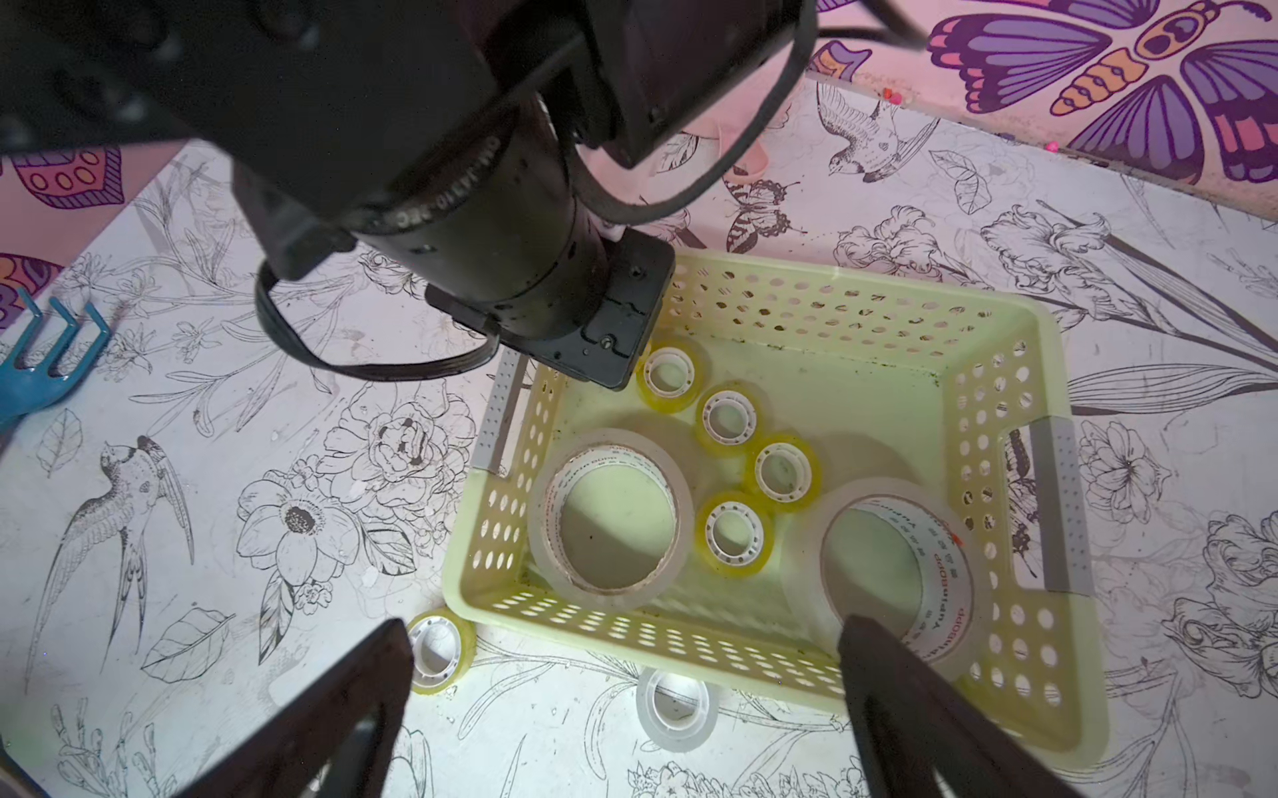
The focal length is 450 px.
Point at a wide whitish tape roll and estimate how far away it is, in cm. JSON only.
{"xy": [676, 724], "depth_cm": 25.5}
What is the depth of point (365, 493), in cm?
31.9
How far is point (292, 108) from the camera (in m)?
0.065
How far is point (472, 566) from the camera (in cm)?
22.9
